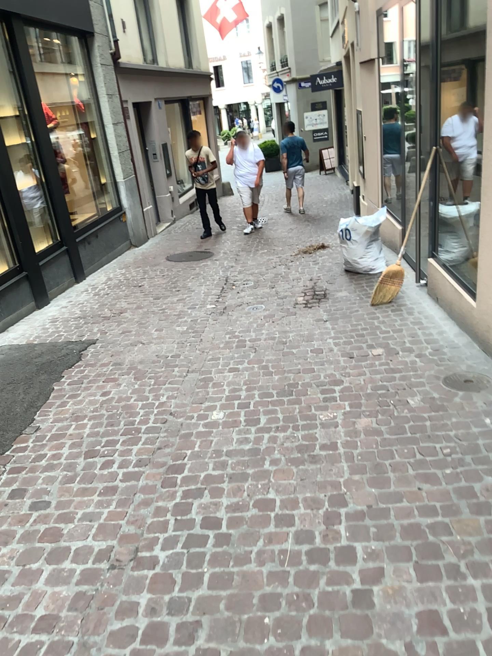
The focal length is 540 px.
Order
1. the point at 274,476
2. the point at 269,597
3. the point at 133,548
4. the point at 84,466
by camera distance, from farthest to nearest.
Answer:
the point at 84,466 → the point at 274,476 → the point at 133,548 → the point at 269,597

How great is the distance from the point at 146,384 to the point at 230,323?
4.04 feet

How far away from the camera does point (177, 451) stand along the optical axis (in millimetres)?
2951

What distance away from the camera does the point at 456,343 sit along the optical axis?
3.85 m

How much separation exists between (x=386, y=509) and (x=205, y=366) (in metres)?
1.98

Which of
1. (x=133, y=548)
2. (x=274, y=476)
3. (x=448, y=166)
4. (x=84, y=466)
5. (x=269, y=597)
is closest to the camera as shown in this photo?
(x=269, y=597)

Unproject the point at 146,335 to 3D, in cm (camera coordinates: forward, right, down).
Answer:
(475, -86, 13)

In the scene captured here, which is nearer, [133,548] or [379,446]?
[133,548]

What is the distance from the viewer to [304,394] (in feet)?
11.1

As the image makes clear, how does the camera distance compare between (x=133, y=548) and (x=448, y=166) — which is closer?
(x=133, y=548)

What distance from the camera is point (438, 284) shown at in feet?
14.3

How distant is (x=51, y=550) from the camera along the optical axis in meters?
2.30

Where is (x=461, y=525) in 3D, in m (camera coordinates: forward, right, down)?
(2.14, 0.85, 0.81)

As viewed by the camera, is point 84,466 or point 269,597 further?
point 84,466

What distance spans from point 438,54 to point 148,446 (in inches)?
141

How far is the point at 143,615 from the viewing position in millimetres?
1936

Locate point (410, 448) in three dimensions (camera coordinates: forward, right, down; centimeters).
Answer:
(268, 82, 63)

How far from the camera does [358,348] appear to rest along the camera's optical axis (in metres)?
3.97

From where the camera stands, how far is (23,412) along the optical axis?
359 cm

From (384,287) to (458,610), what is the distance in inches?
130

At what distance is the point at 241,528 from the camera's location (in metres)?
2.29

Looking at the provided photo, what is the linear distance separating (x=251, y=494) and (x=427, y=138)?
331 centimetres

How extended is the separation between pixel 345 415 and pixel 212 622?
58.4 inches
